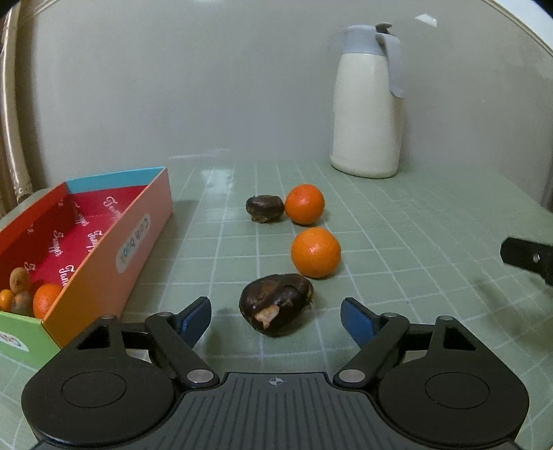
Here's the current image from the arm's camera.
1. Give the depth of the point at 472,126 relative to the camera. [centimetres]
About 45.9 centimeters.
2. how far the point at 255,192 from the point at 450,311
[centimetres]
Just about 27.1 centimeters.
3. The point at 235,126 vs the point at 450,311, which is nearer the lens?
The point at 450,311 is closest.
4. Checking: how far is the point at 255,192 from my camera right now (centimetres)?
It's 34.4 centimeters away.
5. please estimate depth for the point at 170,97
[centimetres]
That's 42.6 centimeters.
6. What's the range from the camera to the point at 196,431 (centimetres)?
4.1 centimeters or so.
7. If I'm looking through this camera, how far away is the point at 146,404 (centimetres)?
4.6 centimeters, roughly.
